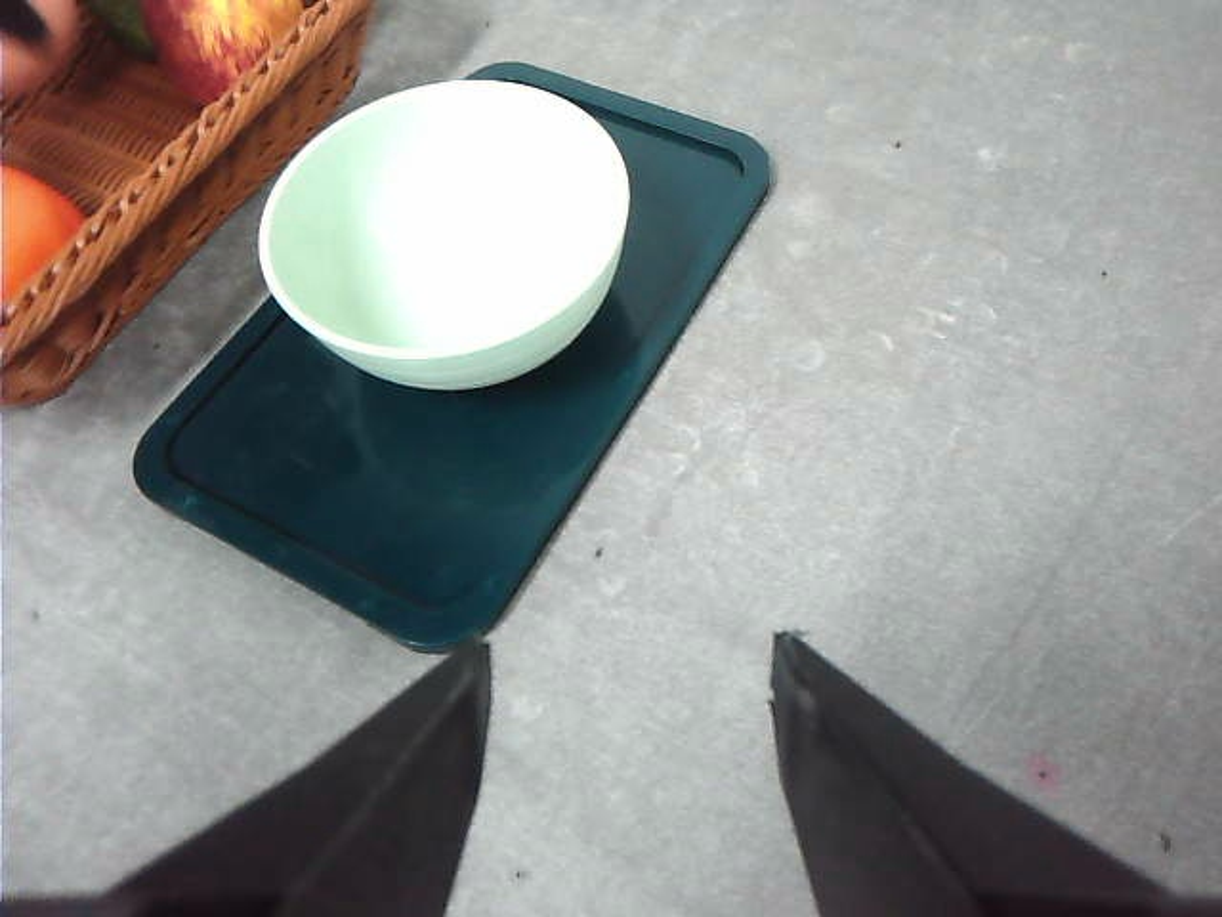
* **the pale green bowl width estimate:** 131 millimetres
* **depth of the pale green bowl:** 365 millimetres
